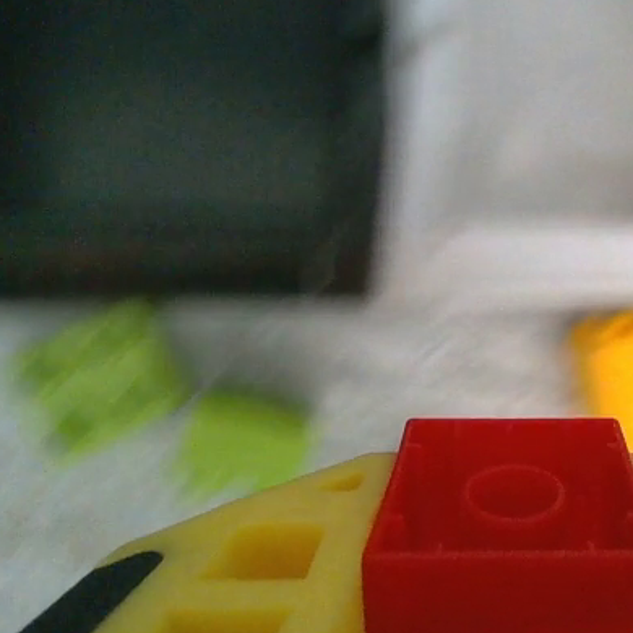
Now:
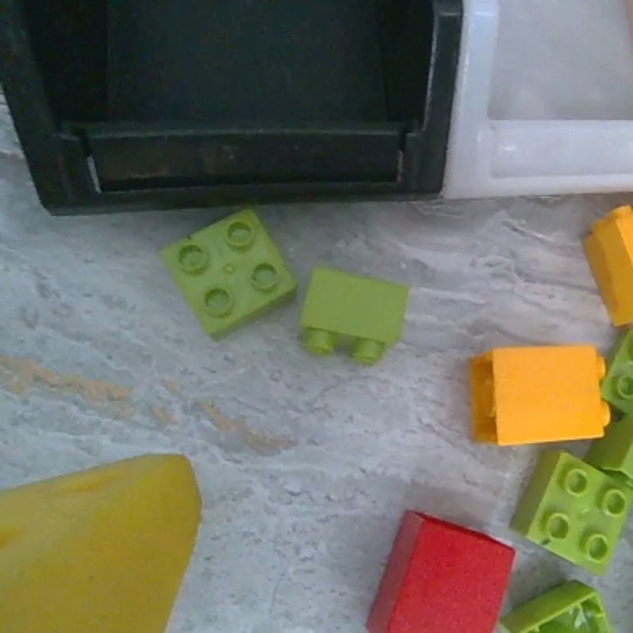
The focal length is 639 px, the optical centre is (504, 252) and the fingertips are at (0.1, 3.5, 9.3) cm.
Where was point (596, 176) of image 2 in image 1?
[581, 283]
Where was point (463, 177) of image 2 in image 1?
[402, 287]
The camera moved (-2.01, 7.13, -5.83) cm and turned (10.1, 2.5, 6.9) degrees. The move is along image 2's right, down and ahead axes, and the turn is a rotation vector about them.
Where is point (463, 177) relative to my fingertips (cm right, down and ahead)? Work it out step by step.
Same point in image 1: (402, 287)
Lens distortion: small
With the camera's turn undone = (402, 287) rotated by (-10.1, -2.5, -6.9) degrees = (382, 417)
Shift in y = 417 − 177 = 240 px
Pixels from centre = 417 − 252 = 165 px
Depth = (focal length × move down − pixels from centre × move ahead) / shift = (639 × 7.13 − 165 × (-5.83)) / 240 = (4556.07 − (-961.95)) / 240 = 5518.02 / 240 = 23.0 cm
Right of the camera = (x − centre x) × depth / focal length = (463 − 504) × 23.0 / 639 = -1.5 cm
Down from the camera = (y − centre y) × depth / focal length = (177 − 252) × 23.0 / 639 = -2.7 cm
From the fingertips = (right, down, depth) − fingertips = (-1.5, -2.7, 23.0) − (0.1, 3.5, 9.3) = (-1.6, -6.2, 13.7) cm
Between the fingers? no
